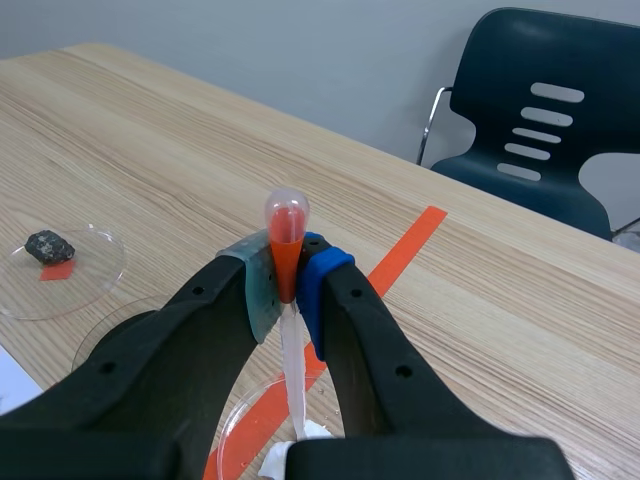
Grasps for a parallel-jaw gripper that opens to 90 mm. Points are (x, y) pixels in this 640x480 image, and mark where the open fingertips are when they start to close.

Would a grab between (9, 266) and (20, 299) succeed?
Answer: No

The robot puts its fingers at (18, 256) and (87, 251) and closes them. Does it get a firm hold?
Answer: Yes

